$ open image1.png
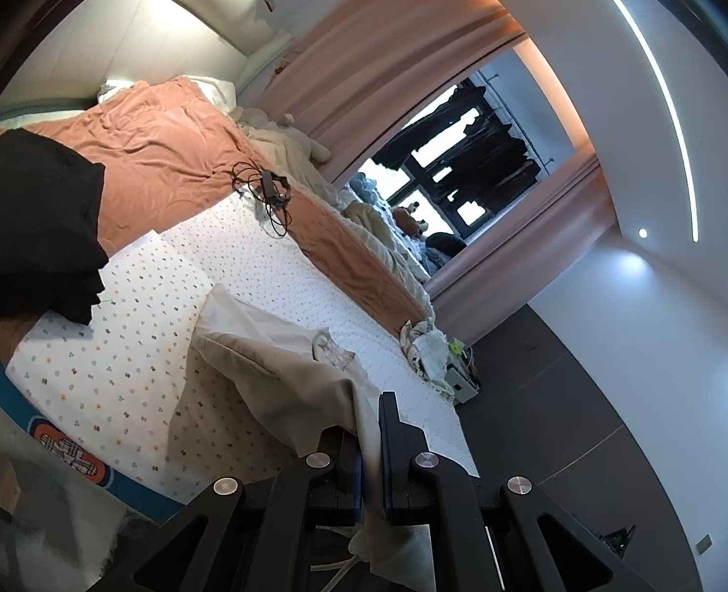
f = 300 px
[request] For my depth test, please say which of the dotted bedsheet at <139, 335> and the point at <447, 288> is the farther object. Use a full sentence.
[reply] Between the point at <447, 288> and the dotted bedsheet at <139, 335>, the one that lies farther from the camera is the point at <447, 288>.
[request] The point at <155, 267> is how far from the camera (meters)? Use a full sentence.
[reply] The point at <155, 267> appears at a camera distance of 0.44 m.
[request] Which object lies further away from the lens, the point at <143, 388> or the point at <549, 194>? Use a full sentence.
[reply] Given the point at <143, 388> and the point at <549, 194>, the farther one from the lens is the point at <549, 194>.
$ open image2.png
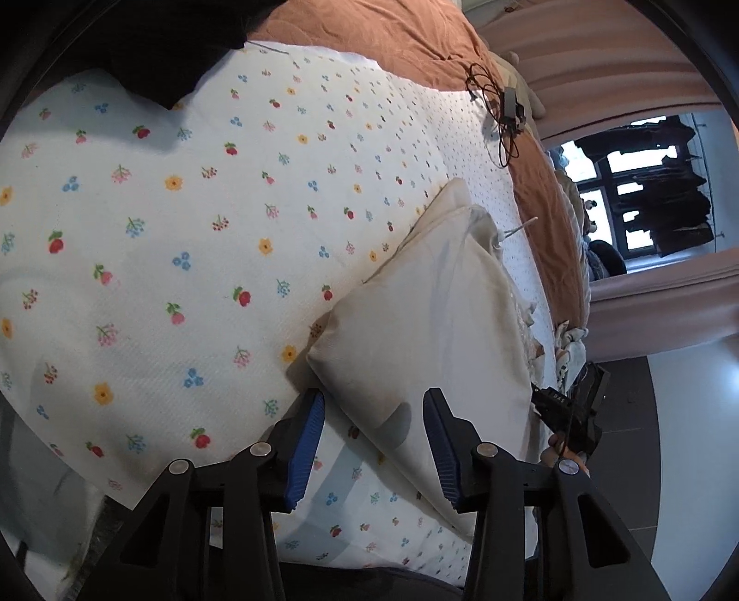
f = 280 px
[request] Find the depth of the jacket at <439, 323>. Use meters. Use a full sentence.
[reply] The z-distance from the camera to the jacket at <439, 323> is 0.19 m.
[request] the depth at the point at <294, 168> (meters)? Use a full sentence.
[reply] The depth of the point at <294, 168> is 0.13 m.
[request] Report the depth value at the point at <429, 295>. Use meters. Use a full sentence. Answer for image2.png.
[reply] The camera sees the point at <429, 295> at a depth of 0.18 m.
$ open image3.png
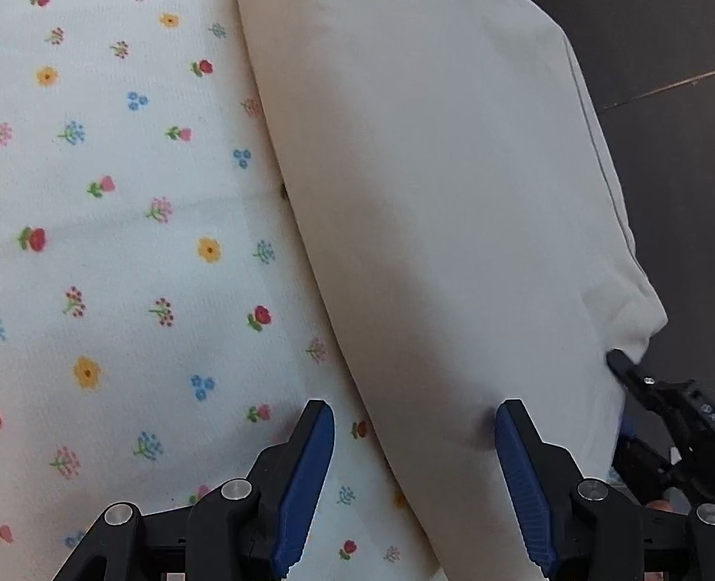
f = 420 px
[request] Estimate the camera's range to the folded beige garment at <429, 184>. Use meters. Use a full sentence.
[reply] The depth at the folded beige garment at <429, 184> is 0.14 m.
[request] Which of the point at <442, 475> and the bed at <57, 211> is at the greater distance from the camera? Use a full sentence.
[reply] Looking at the point at <442, 475> and the bed at <57, 211>, the one further back is the point at <442, 475>.
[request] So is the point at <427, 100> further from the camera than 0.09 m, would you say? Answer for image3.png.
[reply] Yes.
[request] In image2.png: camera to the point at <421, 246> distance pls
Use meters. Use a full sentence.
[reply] The range from the camera to the point at <421, 246> is 0.18 m.
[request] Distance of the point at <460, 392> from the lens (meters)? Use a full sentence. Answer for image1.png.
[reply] The distance between the camera and the point at <460, 392> comes out to 2.09 m.
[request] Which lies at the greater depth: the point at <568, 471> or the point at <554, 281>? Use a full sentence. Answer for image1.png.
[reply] Between the point at <568, 471> and the point at <554, 281>, the one lying at greater depth is the point at <554, 281>.
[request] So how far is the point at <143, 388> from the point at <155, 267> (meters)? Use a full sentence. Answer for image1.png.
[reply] The real-world distance between the point at <143, 388> and the point at <155, 267> is approximately 0.25 m.
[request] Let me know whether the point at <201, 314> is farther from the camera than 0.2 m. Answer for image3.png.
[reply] No.
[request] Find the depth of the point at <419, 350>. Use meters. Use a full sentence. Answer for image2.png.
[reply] The point at <419, 350> is at a depth of 0.16 m.
